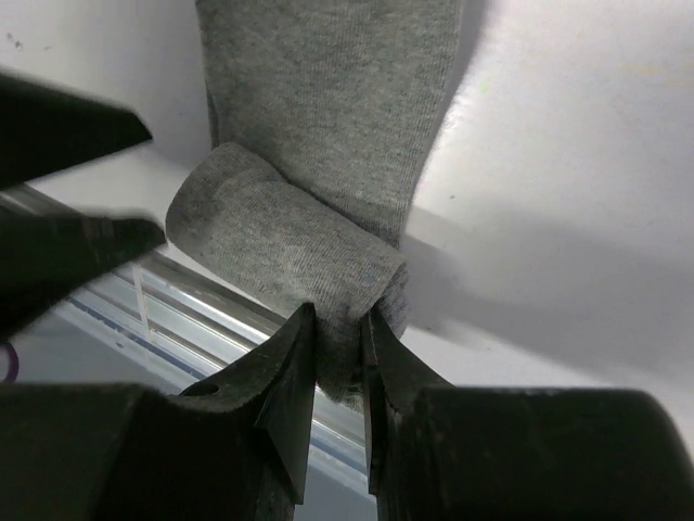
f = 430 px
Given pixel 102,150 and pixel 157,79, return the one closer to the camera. Pixel 102,150.
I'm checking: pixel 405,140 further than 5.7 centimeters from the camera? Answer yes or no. Yes.
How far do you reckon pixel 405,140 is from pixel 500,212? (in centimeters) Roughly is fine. 4 centimeters.
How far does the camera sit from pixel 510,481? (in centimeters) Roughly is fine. 3 centimeters.
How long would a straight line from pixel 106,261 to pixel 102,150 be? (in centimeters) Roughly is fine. 5 centimeters.
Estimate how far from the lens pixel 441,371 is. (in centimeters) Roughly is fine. 18 centimeters.
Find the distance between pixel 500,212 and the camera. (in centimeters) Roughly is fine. 13 centimeters.
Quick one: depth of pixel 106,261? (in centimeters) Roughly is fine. 12 centimeters.
